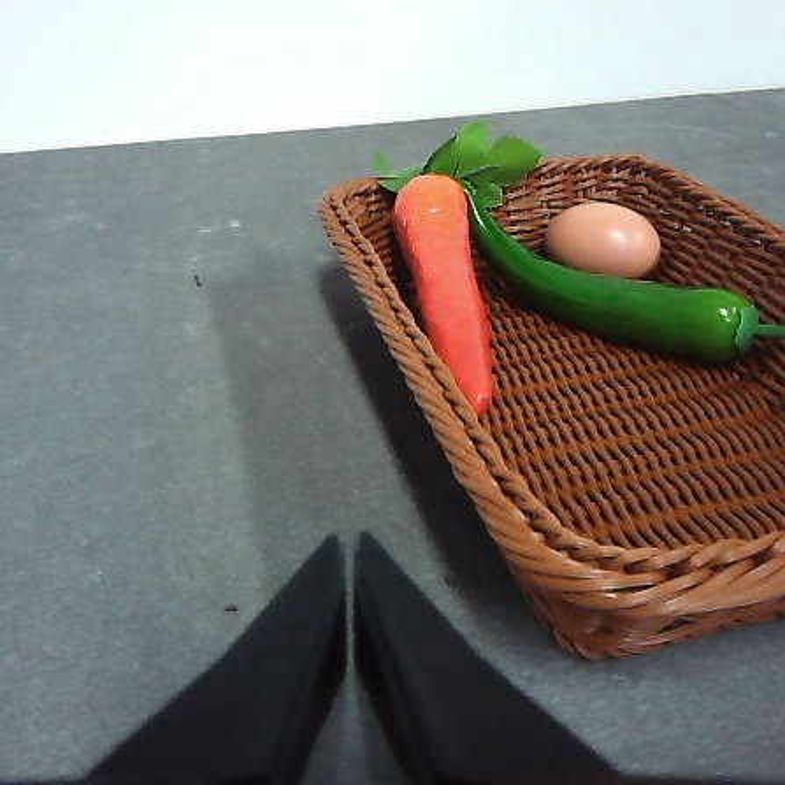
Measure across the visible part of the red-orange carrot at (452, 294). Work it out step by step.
True size ~ 2.9 cm
Opposite edges: (416, 301), (478, 290)
Size in pixels = sqrt((478 - 416)**2 + (301 - 290)**2) = 63 px
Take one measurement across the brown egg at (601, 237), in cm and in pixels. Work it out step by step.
True size ~ 5.9 cm
Opposite edges: (548, 229), (661, 248)
Size in pixels = sqrt((661 - 548)**2 + (248 - 229)**2) = 115 px
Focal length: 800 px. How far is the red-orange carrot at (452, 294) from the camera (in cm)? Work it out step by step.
Depth = focal length * true size / size in pixels = 800 * 2.9 / 63 = 36.8 cm
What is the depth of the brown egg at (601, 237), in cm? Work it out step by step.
Depth = focal length * true size / size in pixels = 800 * 5.9 / 115 = 41.0 cm
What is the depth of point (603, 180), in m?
0.463
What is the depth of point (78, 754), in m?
0.230
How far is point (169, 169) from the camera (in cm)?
66.8
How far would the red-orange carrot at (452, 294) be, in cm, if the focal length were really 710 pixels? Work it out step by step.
Depth = focal length * true size / size in pixels = 710 * 2.9 / 63 = 32.7 cm
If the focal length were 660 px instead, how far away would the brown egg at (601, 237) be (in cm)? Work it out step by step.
Depth = focal length * true size / size in pixels = 660 * 5.9 / 115 = 33.9 cm
